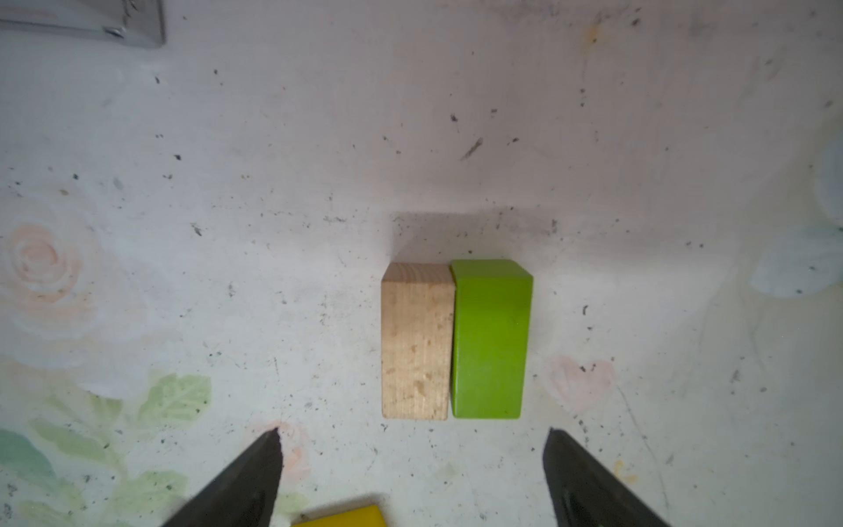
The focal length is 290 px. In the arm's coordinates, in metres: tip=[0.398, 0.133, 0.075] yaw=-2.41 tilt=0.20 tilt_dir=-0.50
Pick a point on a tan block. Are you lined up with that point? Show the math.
Tan block: at (417, 341)
Where the gripper would land: (415, 385)
Gap right in the image ~ 0.002 m
Gap up in the image ~ 0.019 m
Image right, in the arm's axes = (cos(yaw), sin(yaw)) = (cos(-2.41), sin(-2.41)) = (-0.744, -0.668)
Image up, in the arm's axes = (-sin(yaw), cos(yaw)) = (0.668, -0.744)
Move = gap right * image right + gap up * image up = 0.002 * (-0.744, -0.668) + 0.019 * (0.668, -0.744) = (0.011, -0.015) m
Goal = tip + move = (0.398, 0.133) + (0.011, -0.015) = (0.409, 0.118) m
Length of the move = sqrt(0.011**2 + (-0.015)**2) = 0.019 m
Lined up (within 0.02 m)? 0.019 < 0.02, so yes
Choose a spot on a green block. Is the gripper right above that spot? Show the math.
Green block: at (490, 339)
Where the gripper would land: (415, 385)
Gap right in the image ~ 0.030 m
Gap up in the image ~ 0.020 m
Image right, in the arm's axes = (cos(yaw), sin(yaw)) = (cos(-2.41), sin(-2.41)) = (-0.744, -0.668)
Image up, in the arm's axes = (-sin(yaw), cos(yaw)) = (0.668, -0.744)
Move = gap right * image right + gap up * image up = 0.030 * (-0.744, -0.668) + 0.020 * (0.668, -0.744) = (-0.009, -0.035) m
Goal = tip + move = (0.398, 0.133) + (-0.009, -0.035) = (0.389, 0.098) m
Length of the move = sqrt((-0.009)**2 + (-0.035)**2) = 0.036 m
Lined up (within 0.02 m)? 0.036 >= 0.02, so no
